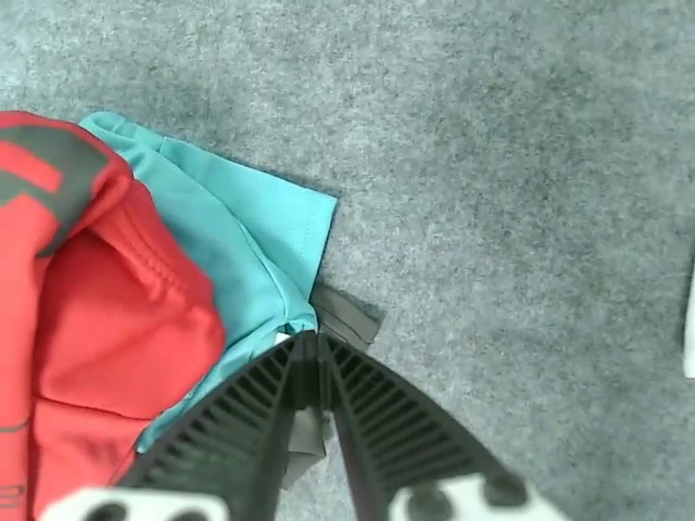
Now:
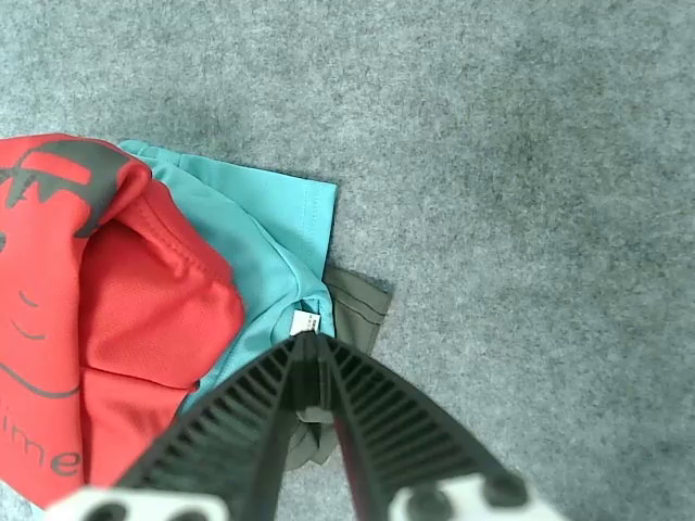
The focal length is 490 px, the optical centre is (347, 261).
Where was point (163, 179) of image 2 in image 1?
[140, 167]
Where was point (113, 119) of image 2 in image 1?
[85, 82]
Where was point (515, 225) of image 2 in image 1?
[519, 265]
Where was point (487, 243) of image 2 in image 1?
[487, 280]
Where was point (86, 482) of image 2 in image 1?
[30, 512]
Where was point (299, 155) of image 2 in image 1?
[298, 158]
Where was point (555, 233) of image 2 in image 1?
[559, 280]
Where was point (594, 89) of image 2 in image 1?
[622, 133]
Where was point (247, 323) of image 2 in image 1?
[225, 349]
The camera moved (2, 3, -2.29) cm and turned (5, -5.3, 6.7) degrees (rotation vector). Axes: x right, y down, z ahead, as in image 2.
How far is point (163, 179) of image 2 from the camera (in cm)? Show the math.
In image 1: (140, 167)
Lens distortion: small
With the camera's turn undone = (140, 167) rotated by (-5, 5.3, -6.7) degrees = (187, 234)
Parallax in y = 234 - 179 = 55 px
Pixels from centre = 234 - 261 = -27 px
Depth = (focal length * move down - pixels from centre * move ahead) / parallax = (490 * 3 - (-27) * (-2.29)) / 55 = (1470 - 61.83) / 55 = 1408.17 / 55 = 25.6 cm
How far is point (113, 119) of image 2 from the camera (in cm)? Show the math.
In image 1: (85, 82)
Lens distortion: small
With the camera's turn undone = (85, 82) rotated by (-5, 5.3, -6.7) degrees = (131, 162)
Parallax in y = 162 - 119 = 43 px
Pixels from centre = 162 - 261 = -99 px
Depth = (focal length * move down - pixels from centre * move ahead) / parallax = (490 * 3 - (-99) * (-2.29)) / 43 = (1470 - 226.71) / 43 = 1243.29 / 43 = 28.9 cm
